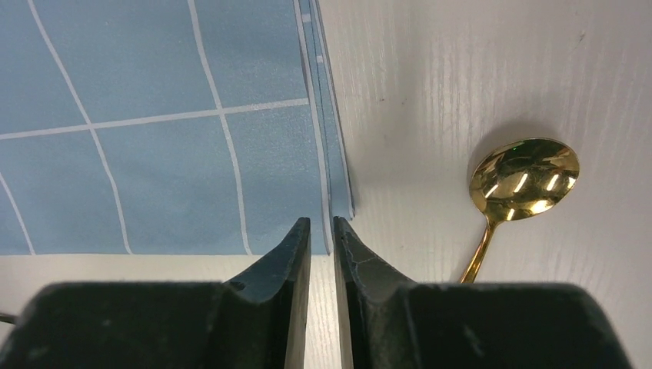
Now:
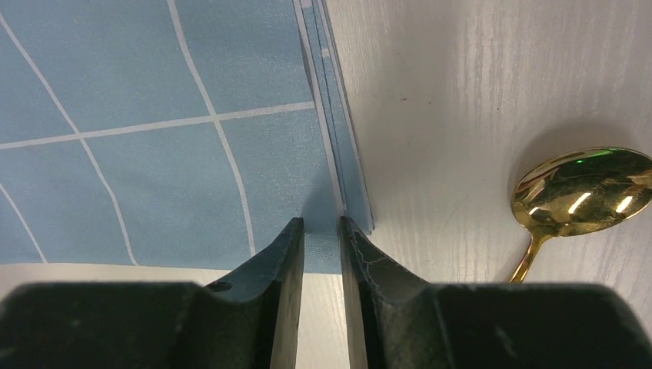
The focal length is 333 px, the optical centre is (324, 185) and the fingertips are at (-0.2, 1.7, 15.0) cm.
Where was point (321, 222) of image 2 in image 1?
[307, 209]
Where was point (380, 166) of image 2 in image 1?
[362, 158]
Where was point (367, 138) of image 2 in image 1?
[351, 134]
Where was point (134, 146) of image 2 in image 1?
[143, 136]
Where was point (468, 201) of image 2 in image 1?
[434, 189]
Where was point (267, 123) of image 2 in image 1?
[266, 117]
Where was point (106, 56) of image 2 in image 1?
[128, 54]
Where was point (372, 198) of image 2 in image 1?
[354, 187]
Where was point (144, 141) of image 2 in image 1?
[153, 132]
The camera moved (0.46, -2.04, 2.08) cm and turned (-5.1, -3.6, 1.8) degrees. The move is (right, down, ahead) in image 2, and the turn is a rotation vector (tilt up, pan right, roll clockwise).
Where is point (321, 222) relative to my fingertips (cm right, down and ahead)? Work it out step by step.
In image 1: (307, 209)
Lens distortion: small
Without the rotation = (307, 209) rotated by (5.1, 3.6, -1.8) degrees = (328, 179)
Shift in y = 179 - 222 = -43 px
Pixels from centre = 179 - 185 = -6 px
Depth = (focal length * move down - pixels from centre * move ahead) / shift = (333 * (-2.04) - (-6) * 2.08) / (-43) = (-679.32 - (-12.48)) / (-43) = -666.84 / (-43) = 15.5 cm
Right of the camera = (x - centre x) * depth / focal length = (321 - 324) * 15.5 / 333 = -0.1 cm
Down from the camera = (y - centre y) * depth / focal length = (222 - 185) * 15.5 / 333 = 1.7 cm
From the fingertips = (right, down, depth) - fingertips = (-0.1, 1.7, 15.5) - (-0.2, 1.7, 15.0) = (0.1, 0.0, 0.5) cm
Between the fingers? yes
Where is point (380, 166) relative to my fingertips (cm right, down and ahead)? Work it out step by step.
In image 1: (362, 158)
Lens distortion: small
Without the rotation = (362, 158) rotated by (5.1, 3.6, -1.8) degrees = (383, 126)
Shift in y = 126 - 166 = -40 px
Pixels from centre = 126 - 185 = -59 px
Depth = (focal length * move down - pixels from centre * move ahead) / shift = (333 * (-2.04) - (-59) * 2.08) / (-40) = (-679.32 - (-122.72)) / (-40) = -556.6 / (-40) = 13.9 cm
Right of the camera = (x - centre x) * depth / focal length = (380 - 324) * 13.9 / 333 = 2.3 cm
Down from the camera = (y - centre y) * depth / focal length = (166 - 185) * 13.9 / 333 = -0.8 cm
From the fingertips = (right, down, depth) - fingertips = (2.3, -0.8, 13.9) - (-0.2, 1.7, 15.0) = (2.5, -2.5, -1.1) cm
Between the fingers? no
